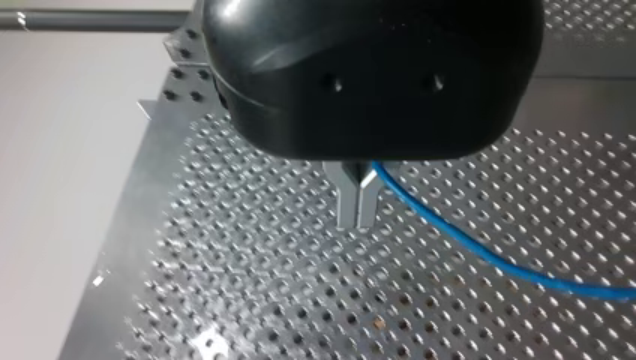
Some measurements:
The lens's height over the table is 36 cm.
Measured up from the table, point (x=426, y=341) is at 0 cm.
